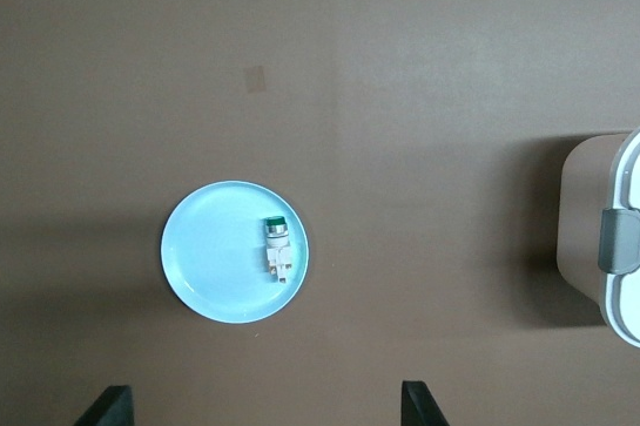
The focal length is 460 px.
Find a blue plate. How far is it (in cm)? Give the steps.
Position in the image: (215, 266)
Edge pixels: (161, 251), (308, 251)
Size in the image = 308 - 161 = 147 px
Real size ≈ 18.4 cm
Distance = focal length × real size / size in the image = 460 × 18.4 / 147 = 57.6 cm
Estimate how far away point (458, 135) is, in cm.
56.2
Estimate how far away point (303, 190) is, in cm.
57.2
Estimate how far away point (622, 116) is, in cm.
56.0
